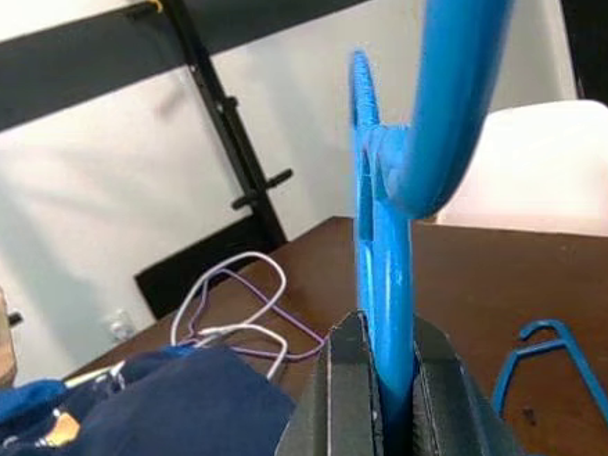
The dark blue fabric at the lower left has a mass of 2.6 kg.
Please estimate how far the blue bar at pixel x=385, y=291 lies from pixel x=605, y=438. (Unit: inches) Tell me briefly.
Just about 11.8 inches.
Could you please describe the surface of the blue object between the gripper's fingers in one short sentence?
It looks smooth and glossy, with light highlights along it.
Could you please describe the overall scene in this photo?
A gripper is holding a bright blue hanger-like object upright in front of a dark brown table. Other hanger-like items in white, purple and blue lie on the table, along with some dark blue fabric. Behind it are a pale wall with a dark band, a black stand and a white rounded shape like a chair back.
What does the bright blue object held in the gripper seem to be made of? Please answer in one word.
Plastic
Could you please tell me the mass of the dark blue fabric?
It is 2.6 kg.
